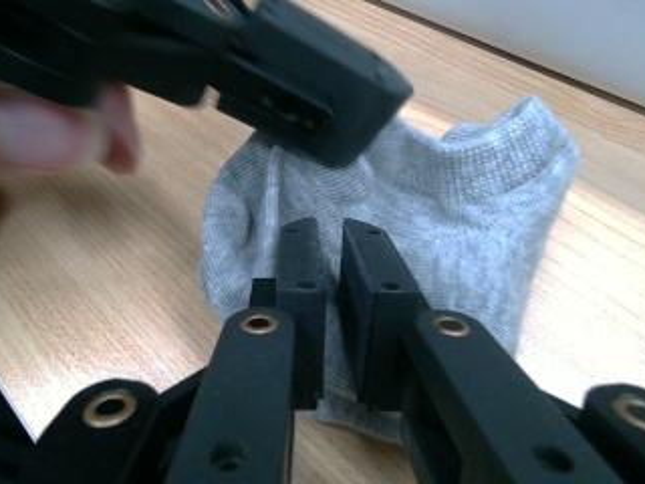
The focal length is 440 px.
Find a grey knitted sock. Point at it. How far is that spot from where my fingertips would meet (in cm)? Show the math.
Where the fingertips would meet: at (326, 267), depth ~ 11.2 cm
Grey knitted sock: at (460, 192), depth ~ 9.5 cm
Ahead = object depth - fingertip depth = 9.5 - 11.2 = -1.7 cm
Right of the fingertips ~ 2.8 cm
Down from the fingertips ~ -1.7 cm
Straight-line distance = sqrt(ahead**2 + right**2 + down**2) = sqrt((-1.7)**2 + 2.8**2 + (-1.7)**2) = 3.7 cm
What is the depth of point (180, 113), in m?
0.168
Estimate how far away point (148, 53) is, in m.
0.073
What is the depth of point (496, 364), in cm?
6.2
